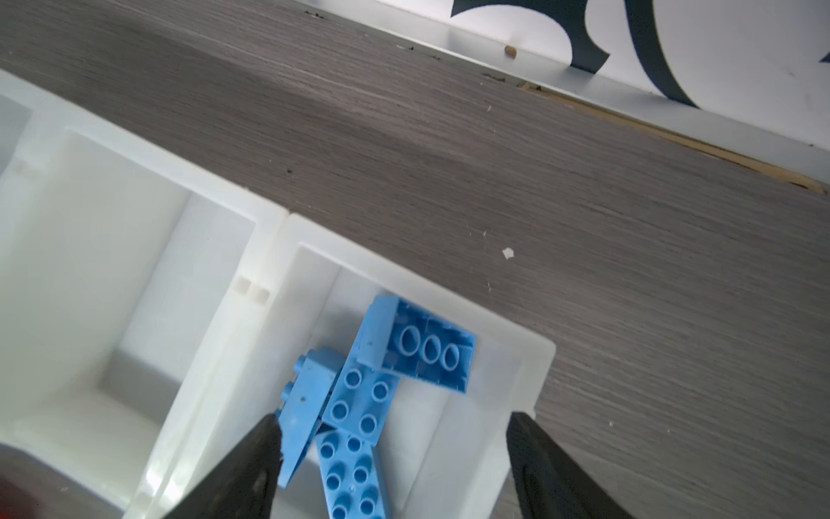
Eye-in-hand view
For the blue brick near (350, 467) to reach the blue lego near (318, 366), which vertical direction in the image does it need to move? Answer: up
Moving 0.6 inches along the pointing direction, do the gripper's fingertips overshoot the blue brick near (350, 467)? Answer: no
For the gripper to line itself up with the blue brick near (350, 467), does it need to move left or right? Answer: left
fingertips past the blue lego near (318, 366) after moving the gripper 5 inches forward? Answer: yes
